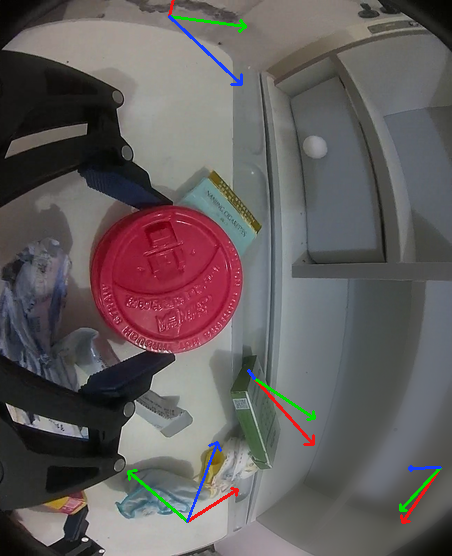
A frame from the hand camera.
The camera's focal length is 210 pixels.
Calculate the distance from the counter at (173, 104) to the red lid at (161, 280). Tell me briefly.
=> Roughly 0.138 meters in a straight line.
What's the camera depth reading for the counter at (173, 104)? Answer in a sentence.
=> The depth is 0.121 meters.
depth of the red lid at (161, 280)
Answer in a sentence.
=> It's about 0.100 meters away.
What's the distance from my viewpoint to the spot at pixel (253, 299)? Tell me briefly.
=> Around 0.171 meters.
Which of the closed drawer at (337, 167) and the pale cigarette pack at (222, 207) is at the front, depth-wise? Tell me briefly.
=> Should be the pale cigarette pack.
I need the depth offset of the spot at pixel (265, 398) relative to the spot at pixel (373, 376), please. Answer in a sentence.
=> Depth difference is -0.075 meters.
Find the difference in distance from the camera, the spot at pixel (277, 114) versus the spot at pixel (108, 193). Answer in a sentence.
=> My estimate is 0.102 meters.
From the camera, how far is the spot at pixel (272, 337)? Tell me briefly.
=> Depth: 0.183 meters.
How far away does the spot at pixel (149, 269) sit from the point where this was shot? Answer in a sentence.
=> The spot at pixel (149, 269) sits about 0.097 meters away.
